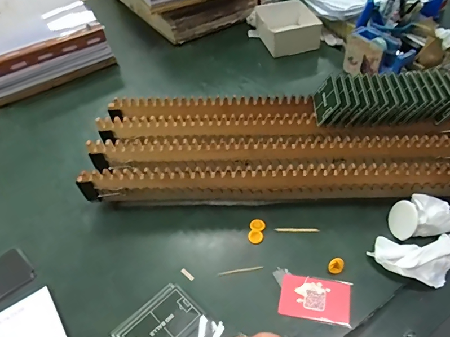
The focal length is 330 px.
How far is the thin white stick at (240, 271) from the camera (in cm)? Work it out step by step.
Opposite edges: (217, 274), (263, 267)
True span: about 6.3 cm
Span in pixels = sqrt((263 - 217)^2 + (274 - 267)^2) = 47 px
Distance = focal length * true span / span in pixels = 330 * 6.3 / 47 = 44.2 cm
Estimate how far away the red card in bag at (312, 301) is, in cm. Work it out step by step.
Opposite edges: (274, 278), (351, 292)
True span: about 9.8 cm
Span in pixels = sqrt((351 - 274)^2 + (292 - 278)^2) = 78 px
Distance = focal length * true span / span in pixels = 330 * 9.8 / 78 = 41.5 cm
